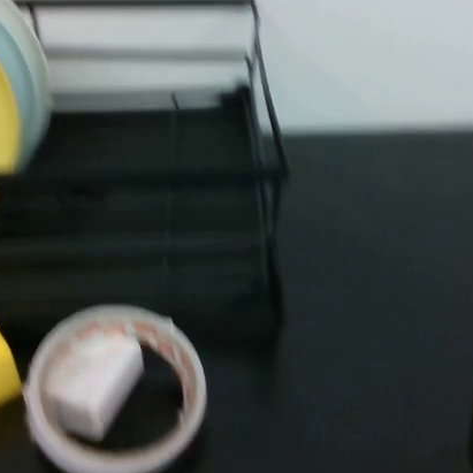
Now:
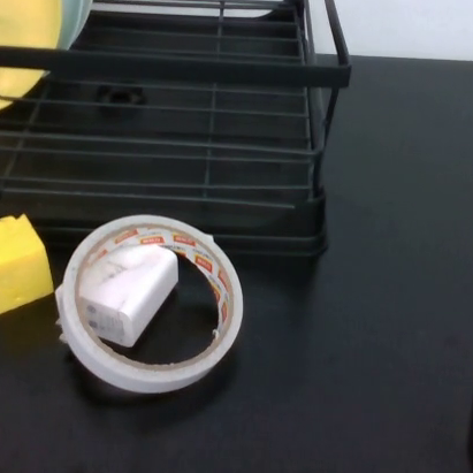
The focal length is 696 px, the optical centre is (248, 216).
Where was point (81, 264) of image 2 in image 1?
[45, 363]
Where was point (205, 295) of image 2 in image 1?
[171, 377]
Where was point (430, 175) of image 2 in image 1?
[380, 242]
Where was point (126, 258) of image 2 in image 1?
[89, 350]
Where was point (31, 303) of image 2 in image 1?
[0, 404]
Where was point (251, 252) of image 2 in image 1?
[212, 332]
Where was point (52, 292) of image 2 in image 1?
[20, 392]
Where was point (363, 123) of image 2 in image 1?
[313, 198]
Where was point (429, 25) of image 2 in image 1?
[370, 100]
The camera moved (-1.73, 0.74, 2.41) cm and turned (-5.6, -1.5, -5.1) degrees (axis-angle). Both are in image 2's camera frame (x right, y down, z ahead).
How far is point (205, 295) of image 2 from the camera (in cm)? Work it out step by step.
Same point in image 1: (171, 377)
Lens distortion: small
With the camera's turn undone = (171, 377) rotated by (5.6, 1.5, 5.1) degrees = (180, 300)
Shift in x = 180 - 205 = -25 px
Pixels from centre = 180 - 248 = -68 px
Depth = (focal length · move right - pixels from centre · move ahead) / shift = (696 · (-1.73) - (-68) · 2.41) / (-25) = (-1204.08 - (-163.88)) / (-25) = -1040.2 / (-25) = 41.6 cm
